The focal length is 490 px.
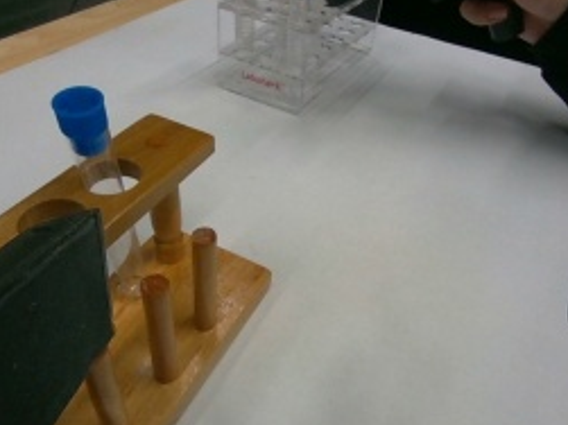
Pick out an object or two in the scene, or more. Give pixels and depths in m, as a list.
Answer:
- wooden rack [164,315]: 0.173 m

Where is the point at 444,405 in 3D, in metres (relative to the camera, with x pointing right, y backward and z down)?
(0.073, -0.221, 0.088)

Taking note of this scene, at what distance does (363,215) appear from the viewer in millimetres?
314

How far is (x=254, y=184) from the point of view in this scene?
32.9cm

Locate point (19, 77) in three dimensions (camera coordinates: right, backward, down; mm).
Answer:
(-218, -408, -111)

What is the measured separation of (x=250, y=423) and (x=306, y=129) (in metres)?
0.236

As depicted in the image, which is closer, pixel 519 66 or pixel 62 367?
pixel 62 367

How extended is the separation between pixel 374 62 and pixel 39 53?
33.0 cm

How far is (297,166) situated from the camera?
1.143 feet

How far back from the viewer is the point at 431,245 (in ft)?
0.979

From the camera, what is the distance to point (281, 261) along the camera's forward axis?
0.918 ft

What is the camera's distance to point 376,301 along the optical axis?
26.3cm

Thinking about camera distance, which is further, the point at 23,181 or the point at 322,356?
the point at 23,181

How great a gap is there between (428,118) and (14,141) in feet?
1.045

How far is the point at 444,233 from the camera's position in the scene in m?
0.307

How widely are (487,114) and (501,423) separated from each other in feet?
0.944

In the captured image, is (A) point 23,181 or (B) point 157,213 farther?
(A) point 23,181

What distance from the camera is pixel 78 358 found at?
0.078 metres
